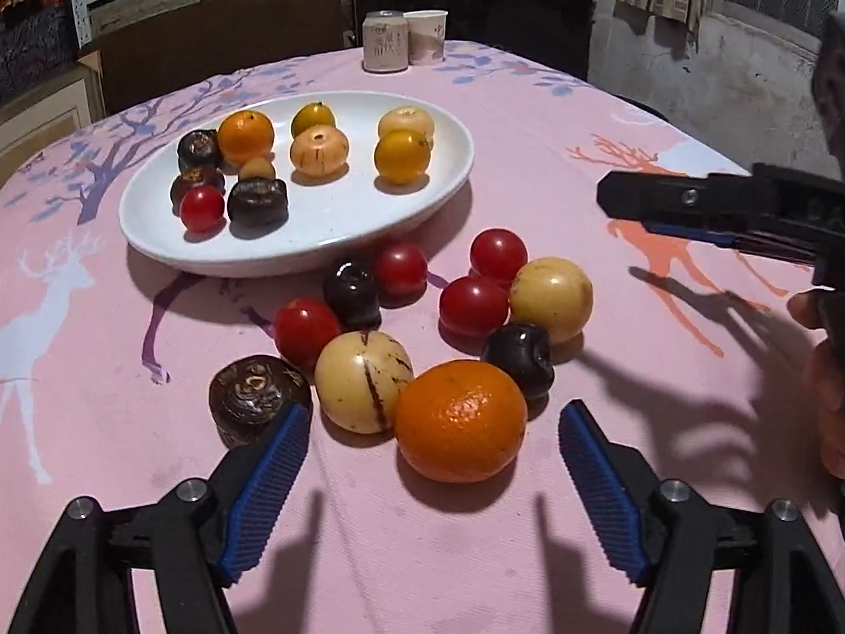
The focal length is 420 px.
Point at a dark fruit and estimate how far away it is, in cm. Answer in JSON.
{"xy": [519, 348], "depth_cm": 16.0}
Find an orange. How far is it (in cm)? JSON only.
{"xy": [463, 416], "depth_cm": 12.8}
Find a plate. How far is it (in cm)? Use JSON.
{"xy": [345, 214], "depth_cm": 25.6}
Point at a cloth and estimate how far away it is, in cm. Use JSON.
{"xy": [398, 603], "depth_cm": 11.2}
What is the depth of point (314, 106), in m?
0.303
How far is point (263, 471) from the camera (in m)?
0.082
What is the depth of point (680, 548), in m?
0.055
